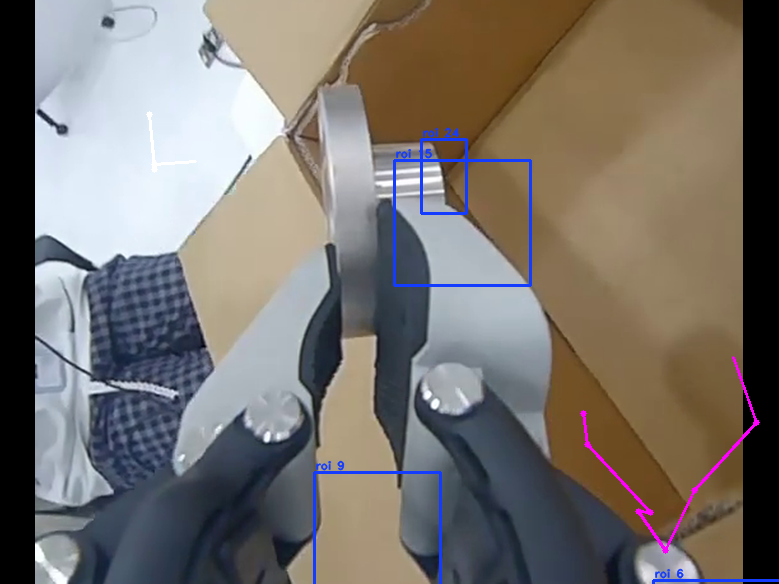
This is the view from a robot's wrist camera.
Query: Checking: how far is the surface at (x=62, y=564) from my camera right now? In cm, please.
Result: I'd estimate 6.9 centimeters.
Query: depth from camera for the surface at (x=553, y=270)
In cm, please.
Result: Looks like 42.3 centimeters.
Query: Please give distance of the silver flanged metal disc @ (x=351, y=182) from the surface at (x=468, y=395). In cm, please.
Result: Straight line: 5.3 centimeters.
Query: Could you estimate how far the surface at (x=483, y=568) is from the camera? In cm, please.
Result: Roughly 7.8 centimeters from the viewpoint.
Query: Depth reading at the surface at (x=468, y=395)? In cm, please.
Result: Around 8.6 centimeters.
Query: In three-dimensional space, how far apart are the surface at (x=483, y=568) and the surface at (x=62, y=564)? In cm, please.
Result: roughly 5.0 centimeters
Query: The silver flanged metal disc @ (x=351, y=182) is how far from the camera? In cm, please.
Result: That's 12.1 centimeters.
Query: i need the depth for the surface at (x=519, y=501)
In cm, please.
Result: That's 7.5 centimeters.
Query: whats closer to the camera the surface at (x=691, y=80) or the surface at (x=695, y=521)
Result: The surface at (x=695, y=521) is nearer.
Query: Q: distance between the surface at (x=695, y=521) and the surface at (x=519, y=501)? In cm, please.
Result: approx 17.7 centimeters
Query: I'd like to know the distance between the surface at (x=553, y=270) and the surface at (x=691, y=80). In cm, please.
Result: I'd say 14.9 centimeters.
